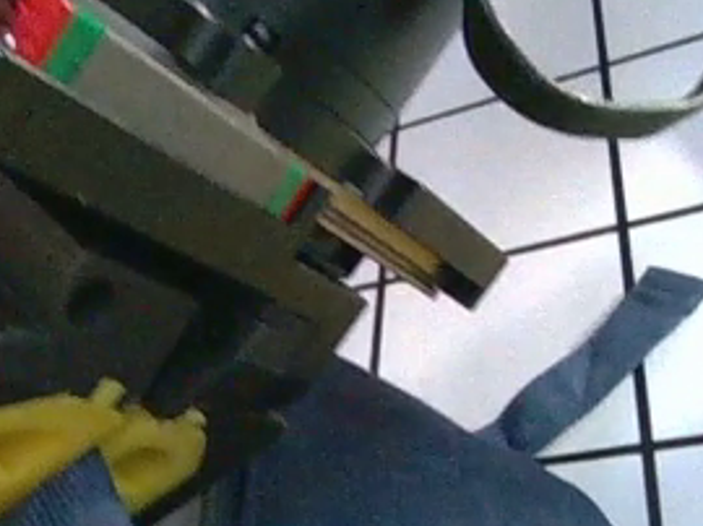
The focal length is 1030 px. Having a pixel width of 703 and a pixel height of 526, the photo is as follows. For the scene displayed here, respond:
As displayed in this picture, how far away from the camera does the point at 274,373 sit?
130mm

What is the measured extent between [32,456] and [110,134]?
1.78 inches

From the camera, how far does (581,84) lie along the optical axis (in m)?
0.48

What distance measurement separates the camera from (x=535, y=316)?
40.0cm

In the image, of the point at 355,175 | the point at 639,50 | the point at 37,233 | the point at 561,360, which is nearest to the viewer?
the point at 37,233

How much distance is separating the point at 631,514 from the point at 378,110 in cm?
24.3

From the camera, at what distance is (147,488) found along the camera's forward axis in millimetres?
135

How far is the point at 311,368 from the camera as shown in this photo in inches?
5.28

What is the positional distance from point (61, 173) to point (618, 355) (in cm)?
30.7

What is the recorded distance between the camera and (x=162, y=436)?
0.13 metres

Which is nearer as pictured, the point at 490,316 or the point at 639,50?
the point at 490,316

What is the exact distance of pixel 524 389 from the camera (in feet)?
1.23

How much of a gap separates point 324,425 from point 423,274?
28mm

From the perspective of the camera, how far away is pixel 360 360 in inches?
16.65

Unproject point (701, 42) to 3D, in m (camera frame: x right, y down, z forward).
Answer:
(0.147, -0.093, 0.462)

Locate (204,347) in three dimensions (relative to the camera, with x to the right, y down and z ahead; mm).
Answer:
(-18, 10, 125)

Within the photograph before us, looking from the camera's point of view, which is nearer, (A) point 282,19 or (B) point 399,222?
(A) point 282,19

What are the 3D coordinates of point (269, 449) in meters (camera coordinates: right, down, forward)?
(-0.012, 0.027, 0.150)

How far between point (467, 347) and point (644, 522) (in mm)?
101

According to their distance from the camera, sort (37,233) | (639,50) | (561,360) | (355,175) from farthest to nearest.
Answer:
1. (639,50)
2. (561,360)
3. (355,175)
4. (37,233)

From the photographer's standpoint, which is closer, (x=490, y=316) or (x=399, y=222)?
(x=399, y=222)

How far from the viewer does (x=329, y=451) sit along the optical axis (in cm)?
15.5
